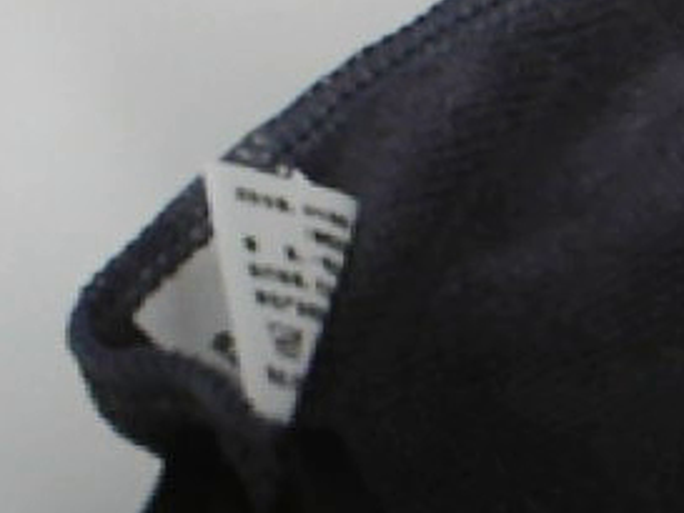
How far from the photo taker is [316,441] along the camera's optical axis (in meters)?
0.116

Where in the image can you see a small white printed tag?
[281, 279]

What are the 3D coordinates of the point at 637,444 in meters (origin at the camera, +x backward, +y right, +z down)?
(-0.212, 0.049, 0.031)

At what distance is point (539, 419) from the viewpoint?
208 mm

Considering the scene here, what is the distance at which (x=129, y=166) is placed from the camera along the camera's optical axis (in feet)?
0.900

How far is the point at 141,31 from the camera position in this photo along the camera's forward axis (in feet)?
0.960

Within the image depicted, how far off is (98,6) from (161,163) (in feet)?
0.171

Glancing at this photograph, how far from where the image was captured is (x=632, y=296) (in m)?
0.216

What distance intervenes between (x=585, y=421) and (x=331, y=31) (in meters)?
0.115

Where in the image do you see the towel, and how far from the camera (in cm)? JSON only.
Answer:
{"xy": [657, 404], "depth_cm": 21.4}

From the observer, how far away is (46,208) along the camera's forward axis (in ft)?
0.895

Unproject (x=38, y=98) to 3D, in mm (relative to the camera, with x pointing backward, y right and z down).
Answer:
(-288, -72, -37)

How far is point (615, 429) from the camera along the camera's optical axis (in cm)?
21.2

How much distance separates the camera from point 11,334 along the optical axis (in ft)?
0.851
